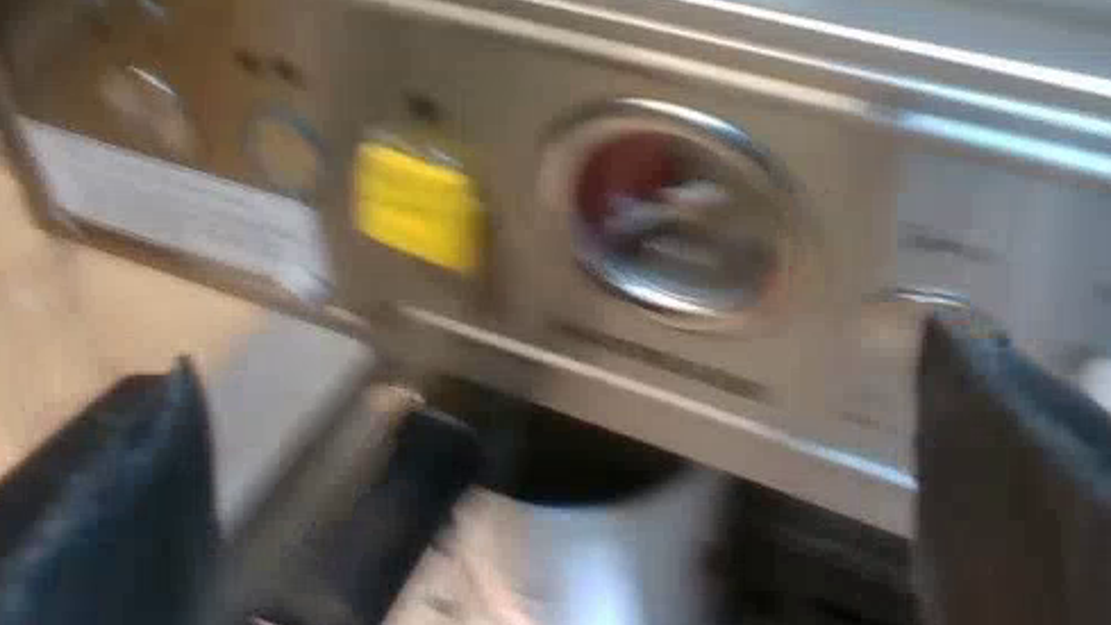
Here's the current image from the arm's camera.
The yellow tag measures 0.9 inches across.
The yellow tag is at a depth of 9.4 inches.
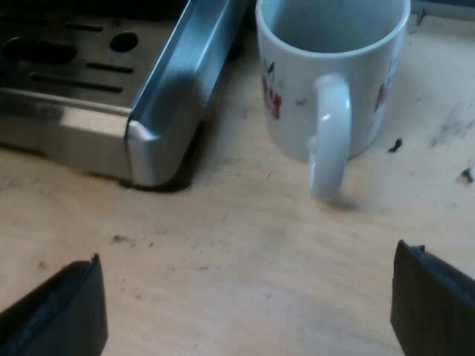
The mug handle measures 0.7 inches across.
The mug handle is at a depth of 9.0 inches.
